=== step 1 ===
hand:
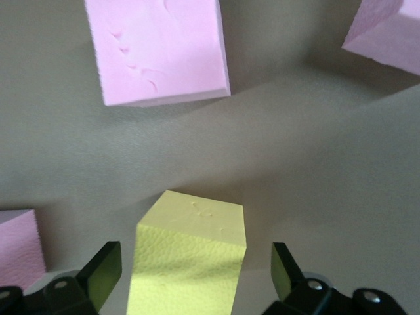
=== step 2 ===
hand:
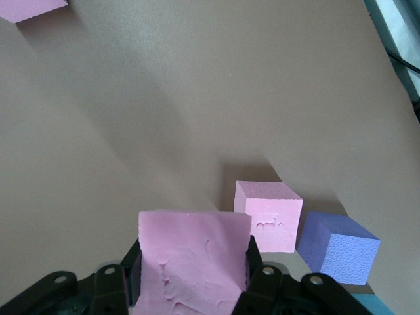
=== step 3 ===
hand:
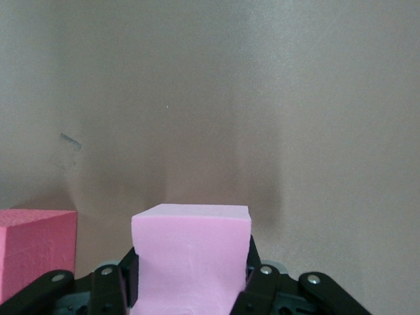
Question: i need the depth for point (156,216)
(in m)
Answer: Point (156,216) sits about 0.126 m away.

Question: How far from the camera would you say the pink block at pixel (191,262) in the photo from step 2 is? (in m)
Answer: About 0.132 m.

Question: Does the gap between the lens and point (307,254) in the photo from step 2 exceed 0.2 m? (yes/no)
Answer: Yes.

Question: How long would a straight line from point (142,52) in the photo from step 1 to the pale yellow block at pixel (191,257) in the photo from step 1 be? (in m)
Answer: Roughly 0.105 m.

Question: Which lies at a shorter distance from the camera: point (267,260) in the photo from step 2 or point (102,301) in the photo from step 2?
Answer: Going with point (102,301) in the photo from step 2.

